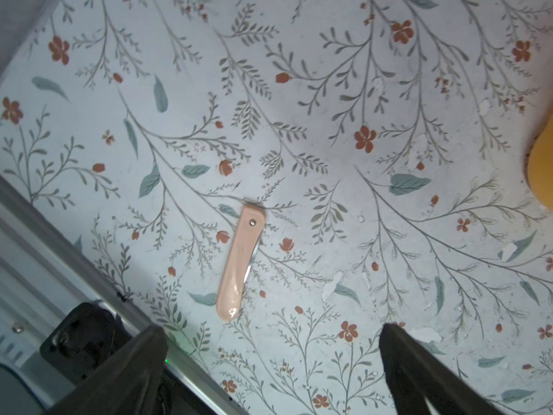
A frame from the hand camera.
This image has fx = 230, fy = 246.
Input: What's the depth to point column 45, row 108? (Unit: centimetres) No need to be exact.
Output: 20 cm
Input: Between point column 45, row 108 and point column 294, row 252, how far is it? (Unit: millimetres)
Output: 243 mm
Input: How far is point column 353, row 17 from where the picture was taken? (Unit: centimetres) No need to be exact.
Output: 17 cm
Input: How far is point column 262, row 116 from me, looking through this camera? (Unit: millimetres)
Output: 189 mm
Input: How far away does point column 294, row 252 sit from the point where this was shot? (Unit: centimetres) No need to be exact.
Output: 21 cm
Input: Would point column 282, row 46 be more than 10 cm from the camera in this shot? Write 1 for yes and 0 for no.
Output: 1
